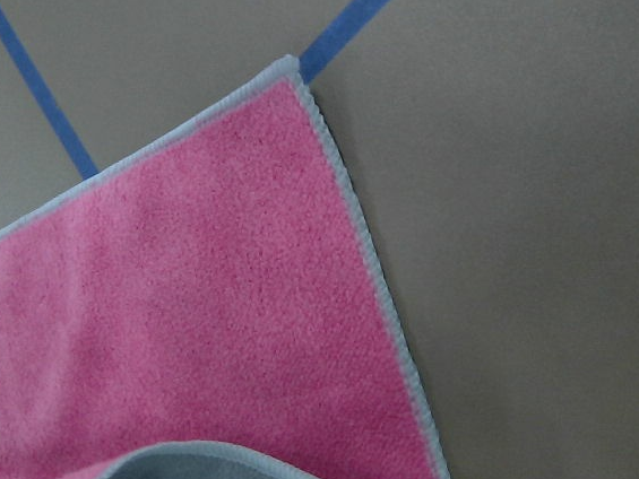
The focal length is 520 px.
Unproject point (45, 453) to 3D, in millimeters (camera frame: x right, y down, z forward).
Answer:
(-146, 114, 276)

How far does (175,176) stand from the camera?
22.8 cm

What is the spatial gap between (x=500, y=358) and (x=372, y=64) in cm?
10.9

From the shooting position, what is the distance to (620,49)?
5.89 inches

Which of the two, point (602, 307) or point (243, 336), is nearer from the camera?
point (602, 307)

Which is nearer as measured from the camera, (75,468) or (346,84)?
(346,84)

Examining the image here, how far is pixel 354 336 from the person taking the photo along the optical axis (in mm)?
191

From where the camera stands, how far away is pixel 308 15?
0.195 m

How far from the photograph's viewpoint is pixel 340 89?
0.191 metres

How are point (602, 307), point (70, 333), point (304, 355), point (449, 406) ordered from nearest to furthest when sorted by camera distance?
point (602, 307)
point (449, 406)
point (304, 355)
point (70, 333)

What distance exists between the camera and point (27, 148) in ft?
0.920

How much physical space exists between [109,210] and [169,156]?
4.6 centimetres

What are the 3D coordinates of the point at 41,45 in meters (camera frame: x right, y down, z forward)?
(-0.147, -0.103, 0.270)

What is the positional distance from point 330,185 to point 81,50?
156mm

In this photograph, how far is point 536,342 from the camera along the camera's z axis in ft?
0.541

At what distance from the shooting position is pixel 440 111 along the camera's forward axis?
0.174m

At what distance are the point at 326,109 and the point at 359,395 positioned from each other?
0.106 metres

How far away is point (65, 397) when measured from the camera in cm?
26.5

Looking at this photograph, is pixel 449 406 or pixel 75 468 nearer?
pixel 449 406

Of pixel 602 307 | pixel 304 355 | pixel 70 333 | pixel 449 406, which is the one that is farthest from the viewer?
pixel 70 333

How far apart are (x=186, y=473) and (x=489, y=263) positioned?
14.1cm

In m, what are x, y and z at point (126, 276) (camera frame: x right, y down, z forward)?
(-0.091, 0.017, 0.243)

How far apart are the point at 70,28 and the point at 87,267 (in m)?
0.121
